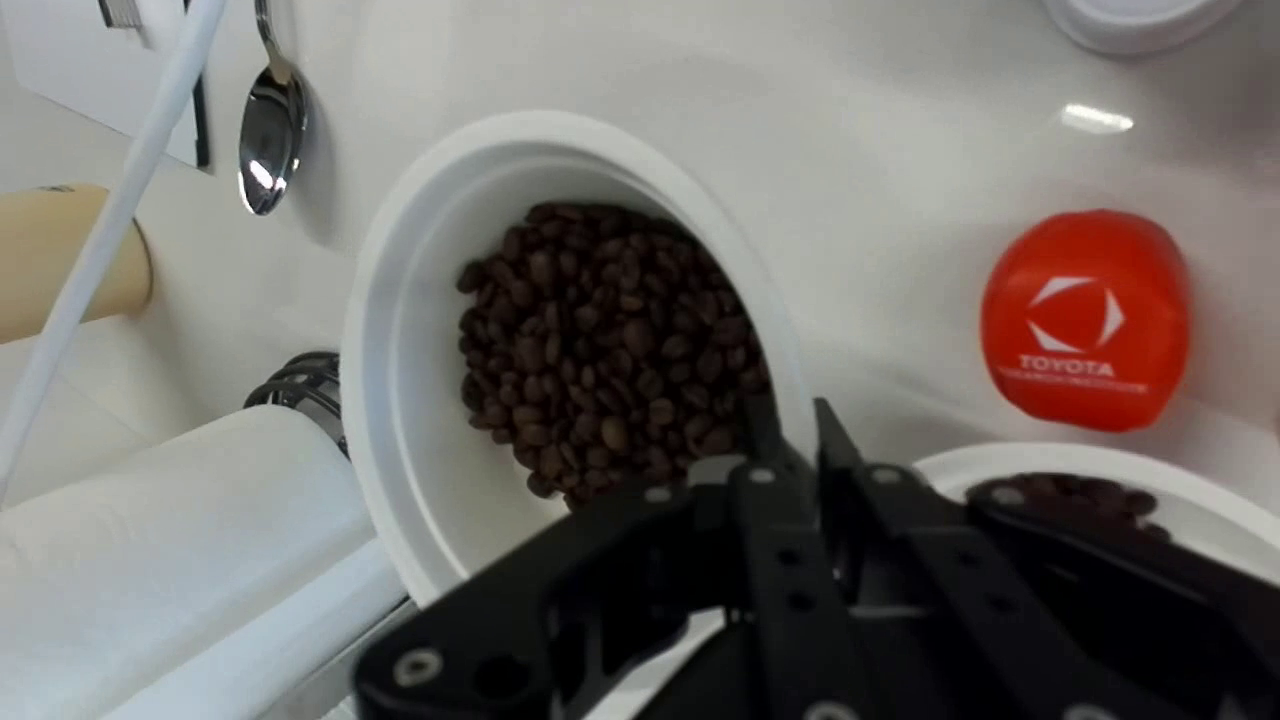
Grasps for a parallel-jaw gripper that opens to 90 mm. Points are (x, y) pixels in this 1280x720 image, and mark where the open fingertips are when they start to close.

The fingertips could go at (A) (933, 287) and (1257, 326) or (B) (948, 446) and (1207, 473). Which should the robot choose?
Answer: A

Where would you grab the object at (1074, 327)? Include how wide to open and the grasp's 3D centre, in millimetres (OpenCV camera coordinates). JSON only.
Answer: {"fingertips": [[953, 301], [1235, 312]], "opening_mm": 68, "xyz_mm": [124, -16, 208]}

